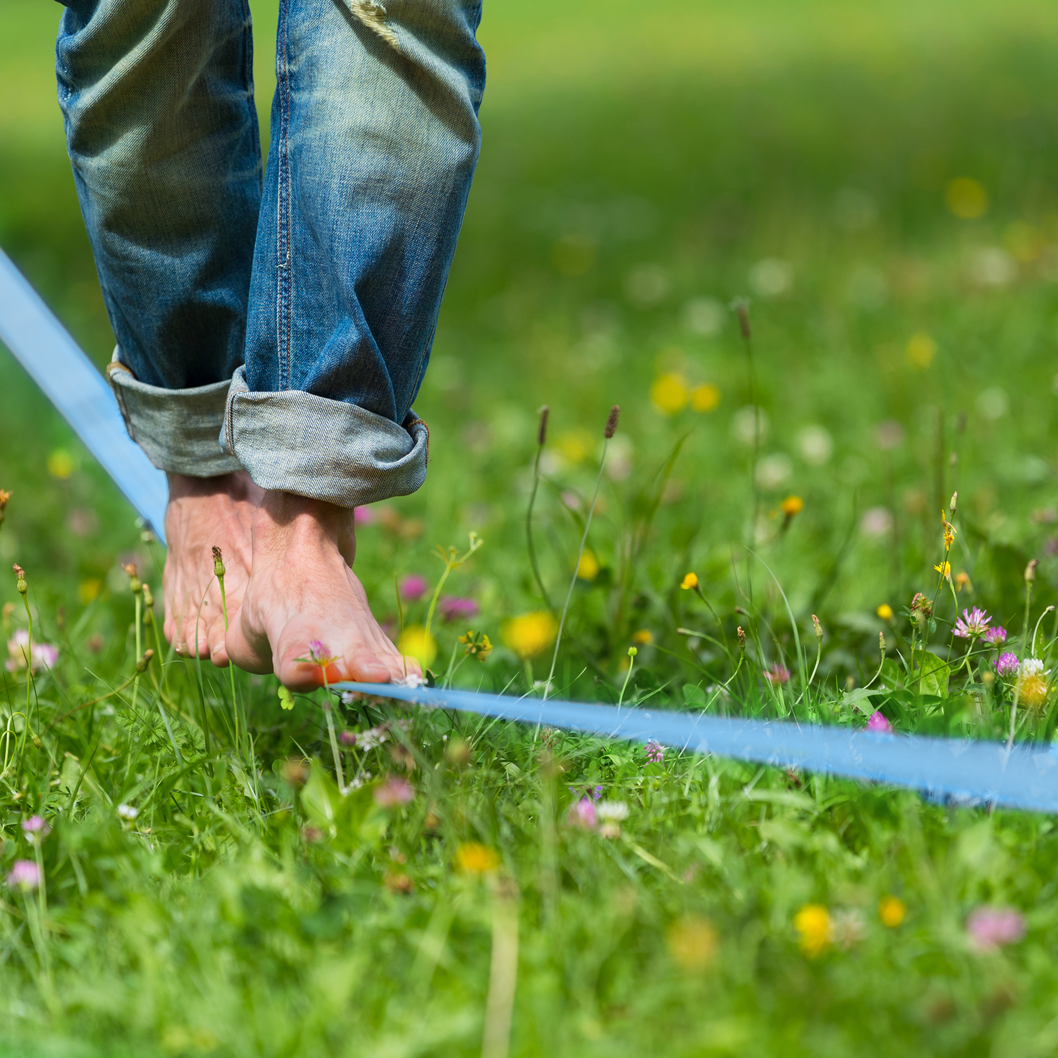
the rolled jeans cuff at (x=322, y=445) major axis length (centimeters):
18
